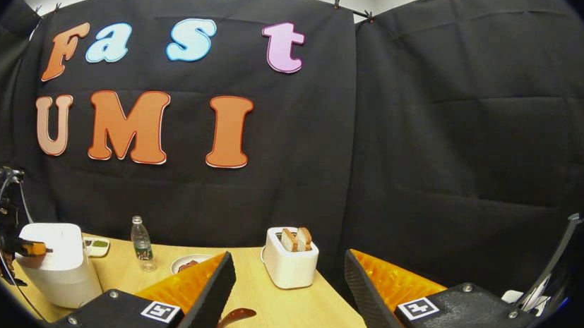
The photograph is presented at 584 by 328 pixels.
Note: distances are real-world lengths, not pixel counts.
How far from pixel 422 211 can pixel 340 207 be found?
398mm

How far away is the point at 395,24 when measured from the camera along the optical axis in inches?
32.35

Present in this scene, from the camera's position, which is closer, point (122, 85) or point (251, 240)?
point (122, 85)

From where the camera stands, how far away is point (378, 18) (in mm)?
913

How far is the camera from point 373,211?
87.5cm

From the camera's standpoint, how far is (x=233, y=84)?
788 mm

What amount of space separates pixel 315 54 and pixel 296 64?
0.377 ft

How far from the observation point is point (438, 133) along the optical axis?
66.7 cm

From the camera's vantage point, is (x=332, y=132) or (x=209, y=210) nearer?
(x=209, y=210)

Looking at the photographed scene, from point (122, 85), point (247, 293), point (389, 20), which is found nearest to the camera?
point (247, 293)

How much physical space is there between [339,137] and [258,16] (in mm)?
711

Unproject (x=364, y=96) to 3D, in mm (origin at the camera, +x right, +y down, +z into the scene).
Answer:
(341, -351, 972)

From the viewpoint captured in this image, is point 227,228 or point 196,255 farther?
point 227,228

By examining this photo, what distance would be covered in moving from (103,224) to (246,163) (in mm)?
726

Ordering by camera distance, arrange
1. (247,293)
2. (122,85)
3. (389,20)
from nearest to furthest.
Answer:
(247,293) → (122,85) → (389,20)

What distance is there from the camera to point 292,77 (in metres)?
0.857

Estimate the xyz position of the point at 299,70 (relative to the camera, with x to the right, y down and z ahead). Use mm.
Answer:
(31, -440, 863)

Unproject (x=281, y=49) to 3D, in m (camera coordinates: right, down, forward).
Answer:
(-0.042, -0.535, 0.824)

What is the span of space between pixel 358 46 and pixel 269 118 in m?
0.692

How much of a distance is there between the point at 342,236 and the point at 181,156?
804mm

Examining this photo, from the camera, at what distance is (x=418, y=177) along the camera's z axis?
723mm

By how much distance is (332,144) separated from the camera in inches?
37.42

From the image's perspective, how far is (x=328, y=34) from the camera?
2.909ft
